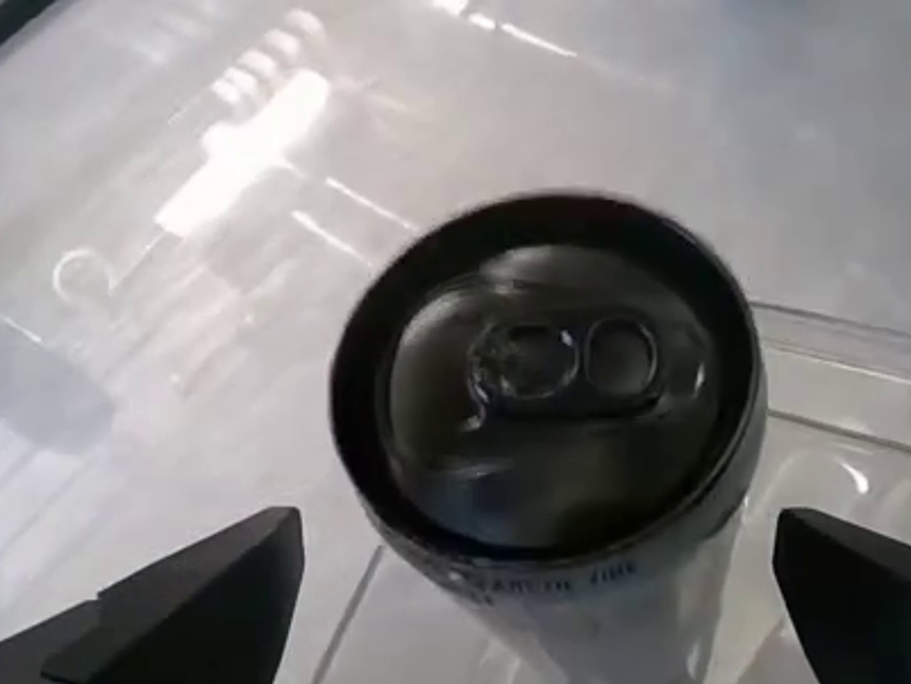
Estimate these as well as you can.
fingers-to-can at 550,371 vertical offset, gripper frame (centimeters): 3.1 up
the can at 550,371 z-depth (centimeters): 8.6
